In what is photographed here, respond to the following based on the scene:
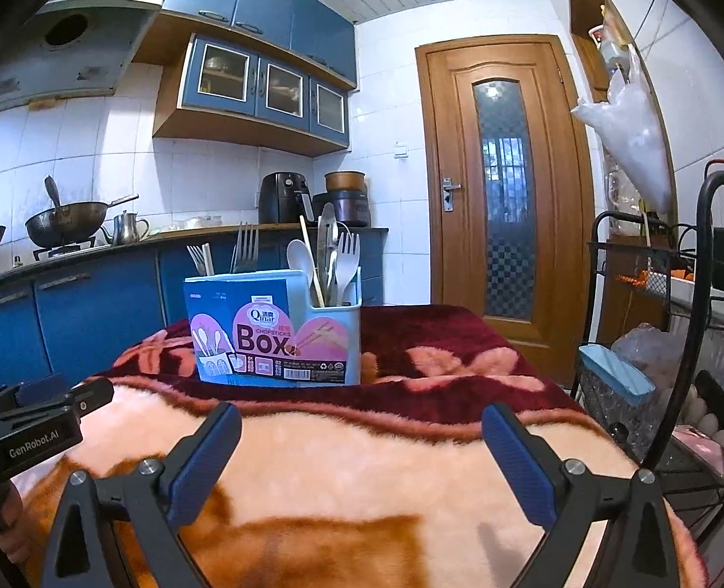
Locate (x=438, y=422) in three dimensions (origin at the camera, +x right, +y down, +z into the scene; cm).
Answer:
(6.0, 9.9, 21.0)

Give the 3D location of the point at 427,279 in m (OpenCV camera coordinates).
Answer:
(0.359, -0.080, 1.608)

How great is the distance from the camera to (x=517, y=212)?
128.8 centimetres

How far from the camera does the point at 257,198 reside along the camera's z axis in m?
1.521

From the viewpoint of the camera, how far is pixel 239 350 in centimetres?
27.4

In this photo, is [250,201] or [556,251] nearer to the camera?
[556,251]

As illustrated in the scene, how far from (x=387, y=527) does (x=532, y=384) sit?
0.681 feet

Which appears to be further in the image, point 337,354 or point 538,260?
point 538,260

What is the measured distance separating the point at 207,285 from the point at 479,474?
0.278 metres

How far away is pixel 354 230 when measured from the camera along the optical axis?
143.7 centimetres

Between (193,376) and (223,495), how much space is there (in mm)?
238

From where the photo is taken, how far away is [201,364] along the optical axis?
288 mm

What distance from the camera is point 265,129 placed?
123.1 centimetres

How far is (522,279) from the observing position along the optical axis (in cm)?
133.5

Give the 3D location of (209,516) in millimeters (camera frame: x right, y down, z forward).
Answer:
(-87, 123, 116)

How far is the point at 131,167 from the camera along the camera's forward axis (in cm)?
90.6

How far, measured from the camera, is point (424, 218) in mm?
1554

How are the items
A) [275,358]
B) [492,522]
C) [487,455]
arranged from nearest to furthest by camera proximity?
1. [492,522]
2. [487,455]
3. [275,358]

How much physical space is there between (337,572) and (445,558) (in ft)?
0.168

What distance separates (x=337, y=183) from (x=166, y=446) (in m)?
1.557

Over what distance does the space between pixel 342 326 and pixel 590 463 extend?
24.1 cm

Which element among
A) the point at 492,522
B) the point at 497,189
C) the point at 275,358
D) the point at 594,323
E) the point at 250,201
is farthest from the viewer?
the point at 250,201
